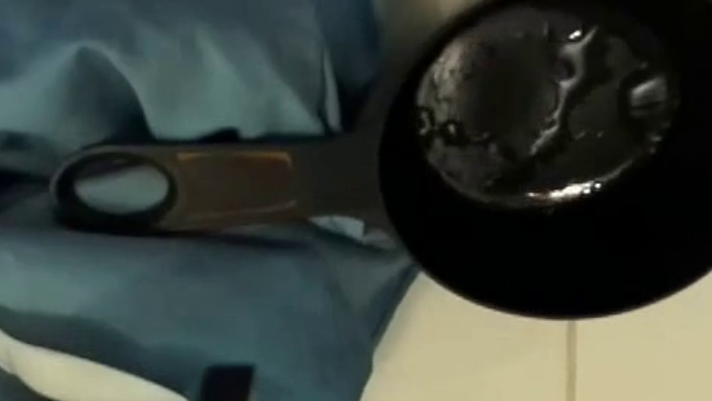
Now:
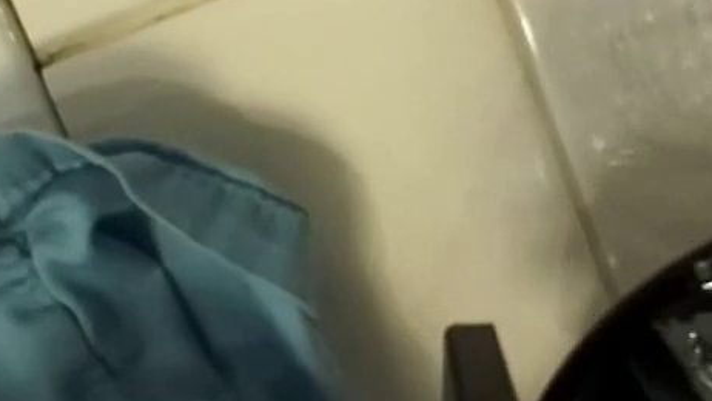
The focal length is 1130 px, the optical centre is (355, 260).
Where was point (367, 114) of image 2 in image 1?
out of view
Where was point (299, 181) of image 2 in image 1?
out of view
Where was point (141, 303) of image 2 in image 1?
out of view
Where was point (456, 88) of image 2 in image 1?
out of view
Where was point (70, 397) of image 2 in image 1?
out of view
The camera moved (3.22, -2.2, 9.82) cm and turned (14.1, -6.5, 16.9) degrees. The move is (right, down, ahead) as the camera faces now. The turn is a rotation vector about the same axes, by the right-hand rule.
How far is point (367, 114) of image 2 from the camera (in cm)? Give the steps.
Same point in image 1: out of view, so can't triangulate
Depth ≈ 20.2 cm
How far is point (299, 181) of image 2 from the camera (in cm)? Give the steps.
Same point in image 1: out of view, so can't triangulate
Depth ≈ 20.4 cm
